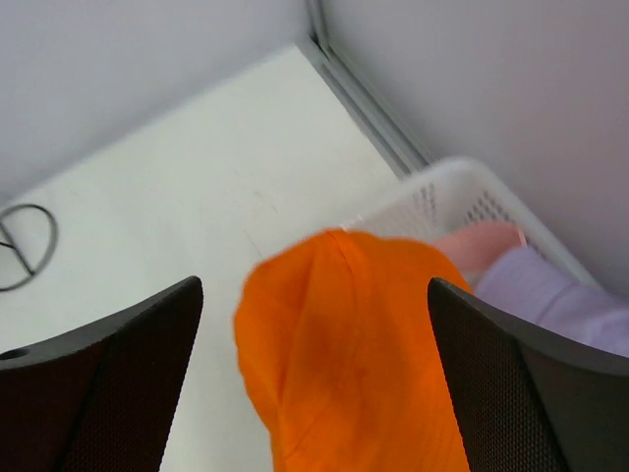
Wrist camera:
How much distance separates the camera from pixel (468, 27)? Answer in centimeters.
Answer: Close to 35.0 centimeters.
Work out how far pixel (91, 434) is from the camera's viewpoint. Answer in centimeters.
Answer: Its depth is about 7.8 centimeters.
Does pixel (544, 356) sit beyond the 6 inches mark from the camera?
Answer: No
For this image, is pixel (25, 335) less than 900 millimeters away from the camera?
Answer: Yes
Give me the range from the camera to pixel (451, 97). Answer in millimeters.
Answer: Depth: 439 millimeters.
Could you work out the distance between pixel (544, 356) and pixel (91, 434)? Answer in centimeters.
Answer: About 9.3 centimeters apart.
